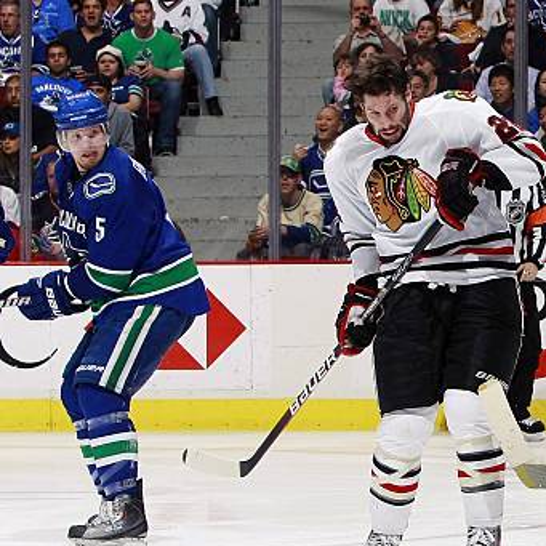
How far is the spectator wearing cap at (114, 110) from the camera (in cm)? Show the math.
Endpoints: (97, 74), (133, 156)
Physical span ≈ 41.3 cm
Span in pixels = sqrt((133 - 97)^2 + (156 - 74)^2) = 90 px
Focal length ≈ 4120 px
Depth = focal length * physical span / span in pixels = 4120 * 41.3 / 90 = 1890.6 cm
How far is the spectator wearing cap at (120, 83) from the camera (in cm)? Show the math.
Endpoints: (99, 49), (139, 110)
Physical span ≈ 34.4 cm
Span in pixels = sqrt((139 - 99)^2 + (110 - 49)^2) = 73 px
Depth = focal length * physical span / span in pixels = 4120 * 34.4 / 73 = 1941.5 cm
